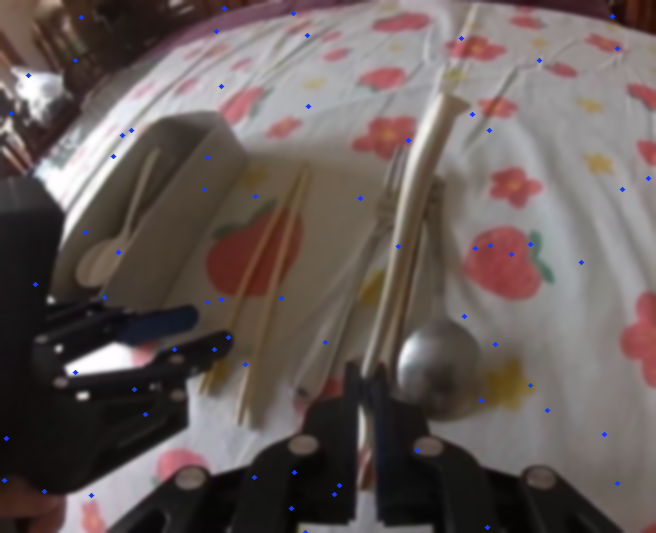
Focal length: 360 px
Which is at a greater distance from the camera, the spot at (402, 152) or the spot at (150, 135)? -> The spot at (150, 135)
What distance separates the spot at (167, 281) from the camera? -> About 261 mm
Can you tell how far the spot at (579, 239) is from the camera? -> About 180 mm
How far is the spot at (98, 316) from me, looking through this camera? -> About 181 mm
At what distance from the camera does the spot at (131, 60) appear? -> About 1365 mm
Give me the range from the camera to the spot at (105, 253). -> About 289 mm
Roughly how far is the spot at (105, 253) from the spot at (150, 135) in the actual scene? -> About 130 mm
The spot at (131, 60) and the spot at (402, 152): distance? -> About 1776 mm
